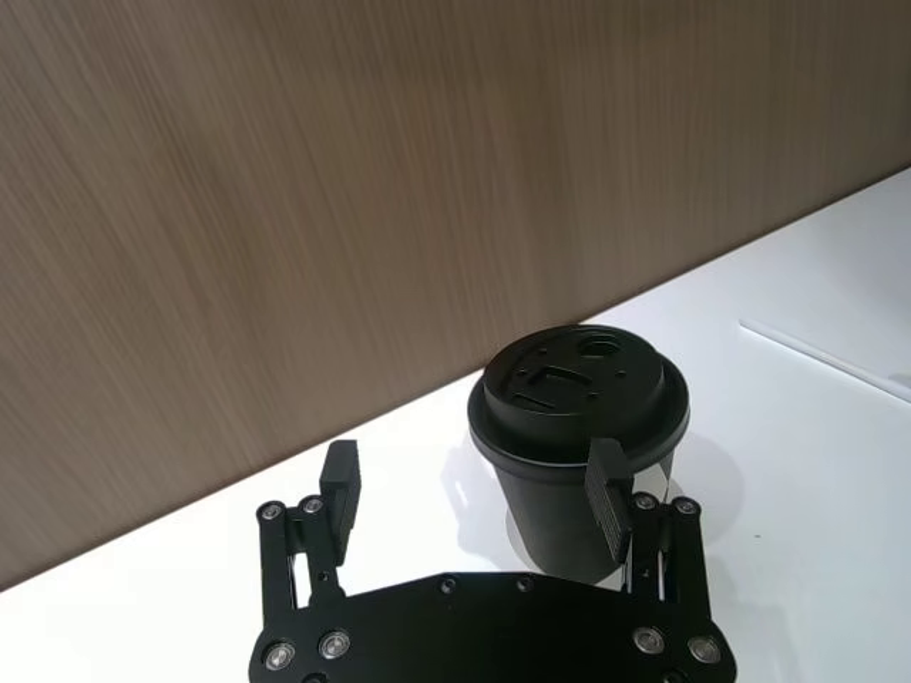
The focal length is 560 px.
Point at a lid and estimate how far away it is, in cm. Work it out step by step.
Position in the image: (567, 384)
Endpoints: (471, 396), (686, 399)
Size in pixels = sqrt((686 - 471)^2 + (399 - 396)^2) = 215 px
True size: about 8.7 cm
Depth = focal length * true size / size in pixels = 560 * 8.7 / 215 = 22.7 cm
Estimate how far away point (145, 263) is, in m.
0.315
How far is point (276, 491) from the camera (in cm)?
39.3
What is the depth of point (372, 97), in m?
0.329
